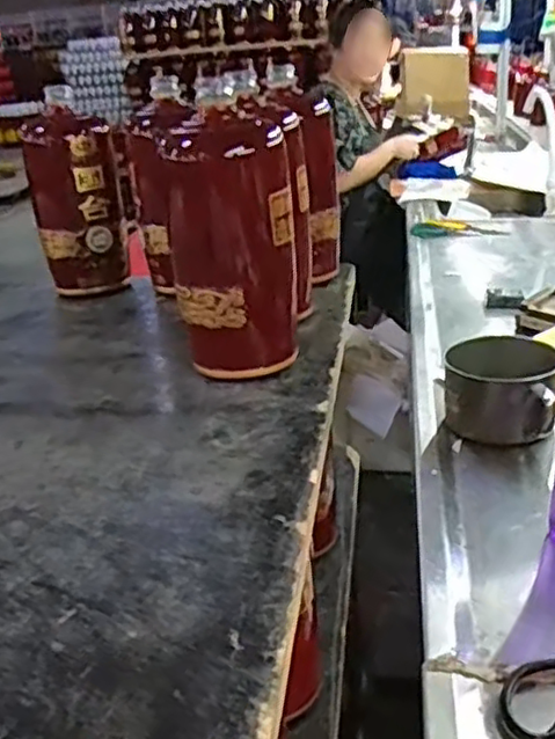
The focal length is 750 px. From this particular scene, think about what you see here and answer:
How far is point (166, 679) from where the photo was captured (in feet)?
0.90

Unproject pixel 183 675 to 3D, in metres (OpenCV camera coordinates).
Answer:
(-0.035, 0.115, 0.274)

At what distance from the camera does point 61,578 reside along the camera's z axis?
335 mm

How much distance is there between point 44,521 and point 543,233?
1594mm

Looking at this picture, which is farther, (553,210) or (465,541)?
(553,210)

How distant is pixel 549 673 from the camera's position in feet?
1.78

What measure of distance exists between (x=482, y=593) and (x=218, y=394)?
31.8 cm

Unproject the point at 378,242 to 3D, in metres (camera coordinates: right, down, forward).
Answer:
(0.323, -0.402, 2.415)

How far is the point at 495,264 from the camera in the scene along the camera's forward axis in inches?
63.41

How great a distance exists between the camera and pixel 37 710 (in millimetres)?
268

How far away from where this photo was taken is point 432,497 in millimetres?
759

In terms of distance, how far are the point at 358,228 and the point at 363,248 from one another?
0.238ft

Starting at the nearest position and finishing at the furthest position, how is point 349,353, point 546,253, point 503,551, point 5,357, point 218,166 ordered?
point 218,166 < point 5,357 < point 503,551 < point 546,253 < point 349,353

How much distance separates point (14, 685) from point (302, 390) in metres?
0.27

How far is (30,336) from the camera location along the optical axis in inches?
25.28

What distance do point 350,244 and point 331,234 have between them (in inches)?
67.49

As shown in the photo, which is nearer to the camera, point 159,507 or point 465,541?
point 159,507

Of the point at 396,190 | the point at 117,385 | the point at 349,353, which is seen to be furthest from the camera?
the point at 396,190

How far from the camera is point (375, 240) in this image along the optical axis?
241.5 centimetres

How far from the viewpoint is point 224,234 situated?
19.84 inches

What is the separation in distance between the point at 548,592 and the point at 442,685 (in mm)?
198

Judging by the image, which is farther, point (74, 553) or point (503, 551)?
point (503, 551)

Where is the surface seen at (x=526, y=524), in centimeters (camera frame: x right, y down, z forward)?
(24.9, 15.4, 73.3)
